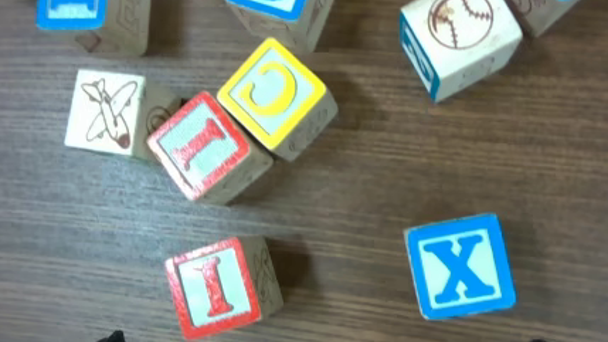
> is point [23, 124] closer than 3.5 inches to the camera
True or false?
false
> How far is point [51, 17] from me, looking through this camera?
around 7.2 inches
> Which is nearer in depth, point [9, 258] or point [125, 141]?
point [125, 141]
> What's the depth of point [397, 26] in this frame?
around 7.2 inches
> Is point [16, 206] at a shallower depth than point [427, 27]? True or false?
false
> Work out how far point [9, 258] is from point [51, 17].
around 4.2 inches
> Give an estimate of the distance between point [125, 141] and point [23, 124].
around 3.1 inches
